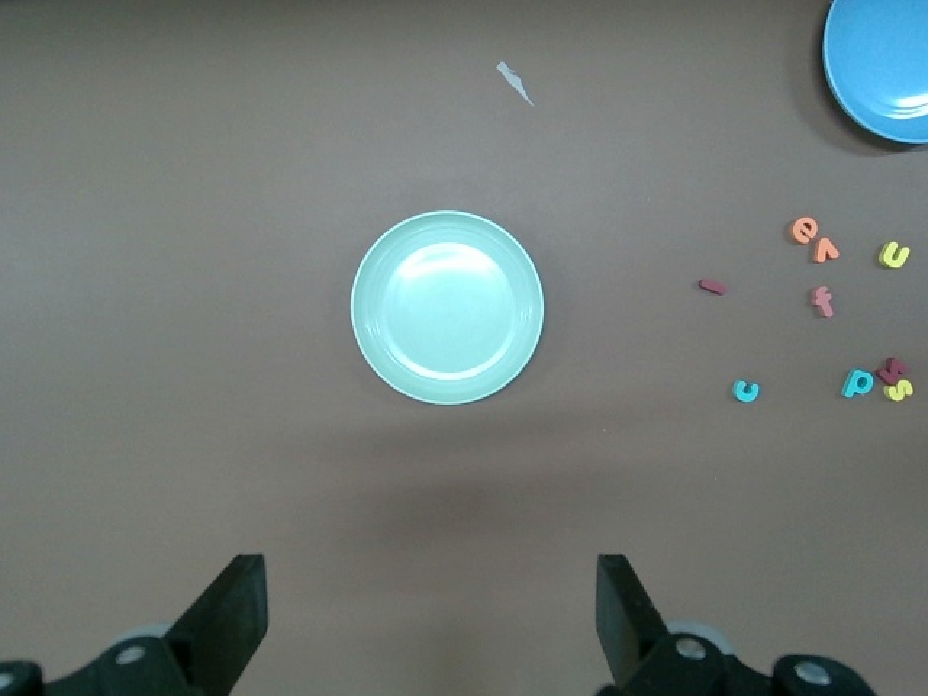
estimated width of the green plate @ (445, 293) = 0.196m
